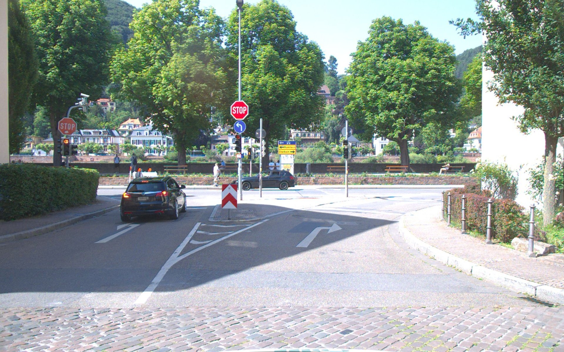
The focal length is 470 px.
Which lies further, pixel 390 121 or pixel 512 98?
pixel 390 121

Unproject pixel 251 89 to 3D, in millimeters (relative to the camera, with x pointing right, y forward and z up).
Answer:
(-2960, 40246, 6743)

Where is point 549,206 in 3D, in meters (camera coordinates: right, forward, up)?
(6.03, 10.86, -0.74)

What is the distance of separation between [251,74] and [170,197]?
27.4 meters

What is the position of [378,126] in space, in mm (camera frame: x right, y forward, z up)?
(8774, 45506, 4284)

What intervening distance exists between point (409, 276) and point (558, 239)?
3852 millimetres

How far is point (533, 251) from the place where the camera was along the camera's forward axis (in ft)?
27.3

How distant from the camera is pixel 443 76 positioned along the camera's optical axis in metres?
44.2

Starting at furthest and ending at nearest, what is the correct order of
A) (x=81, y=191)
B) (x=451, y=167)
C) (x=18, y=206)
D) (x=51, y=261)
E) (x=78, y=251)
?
(x=451, y=167), (x=81, y=191), (x=18, y=206), (x=78, y=251), (x=51, y=261)

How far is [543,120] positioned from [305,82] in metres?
33.5

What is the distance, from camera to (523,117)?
1072 cm

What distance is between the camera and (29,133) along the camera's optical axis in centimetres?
2508

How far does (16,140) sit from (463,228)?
22.2m

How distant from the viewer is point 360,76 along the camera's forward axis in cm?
5176

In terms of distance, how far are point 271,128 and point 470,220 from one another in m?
35.4

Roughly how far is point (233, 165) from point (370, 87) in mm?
15269

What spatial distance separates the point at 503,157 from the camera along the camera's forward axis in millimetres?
16174

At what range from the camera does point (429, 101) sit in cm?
5009

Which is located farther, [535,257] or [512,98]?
[512,98]

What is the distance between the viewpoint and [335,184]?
3986 centimetres

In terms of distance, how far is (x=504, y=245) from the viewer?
9.41 meters

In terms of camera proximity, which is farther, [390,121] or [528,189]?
[390,121]

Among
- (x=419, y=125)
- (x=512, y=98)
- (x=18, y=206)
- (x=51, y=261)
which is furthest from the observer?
(x=419, y=125)
